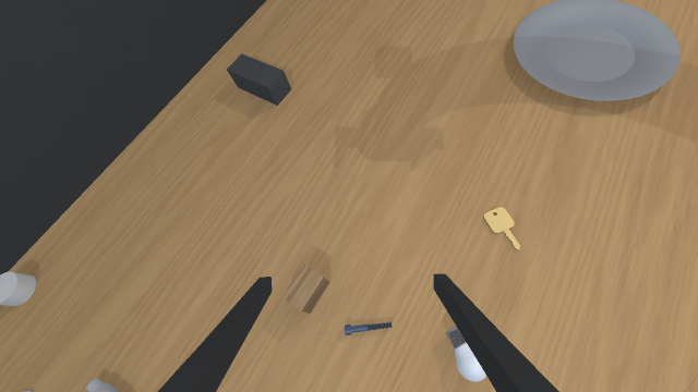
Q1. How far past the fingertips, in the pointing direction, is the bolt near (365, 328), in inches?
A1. 5.0 inches or so.

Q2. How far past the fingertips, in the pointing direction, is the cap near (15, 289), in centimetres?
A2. 18.9 centimetres ahead.

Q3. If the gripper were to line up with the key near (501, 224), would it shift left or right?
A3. Right.

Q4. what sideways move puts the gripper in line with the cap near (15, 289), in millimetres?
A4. 376 millimetres to the left, roughly.

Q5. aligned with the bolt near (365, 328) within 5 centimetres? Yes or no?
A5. no

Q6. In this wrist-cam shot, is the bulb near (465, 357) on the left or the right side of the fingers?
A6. Going by the photo, right.

